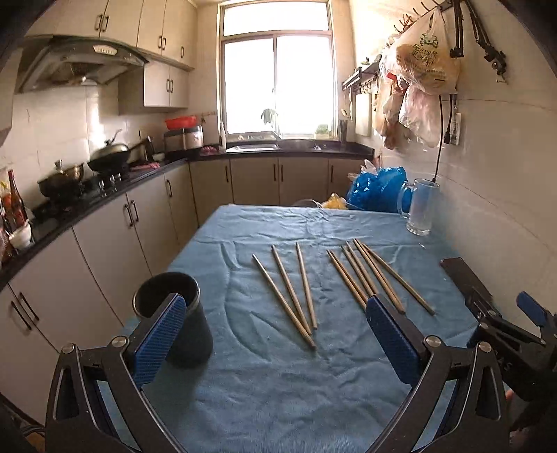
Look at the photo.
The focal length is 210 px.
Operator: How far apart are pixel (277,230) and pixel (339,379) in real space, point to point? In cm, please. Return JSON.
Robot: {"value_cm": 39.7}
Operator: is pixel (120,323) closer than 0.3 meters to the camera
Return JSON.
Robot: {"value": false}
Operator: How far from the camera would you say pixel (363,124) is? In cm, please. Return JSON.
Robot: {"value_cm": 145.7}
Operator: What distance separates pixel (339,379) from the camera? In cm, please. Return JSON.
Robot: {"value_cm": 20.8}
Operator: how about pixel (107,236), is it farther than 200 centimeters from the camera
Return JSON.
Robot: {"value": false}
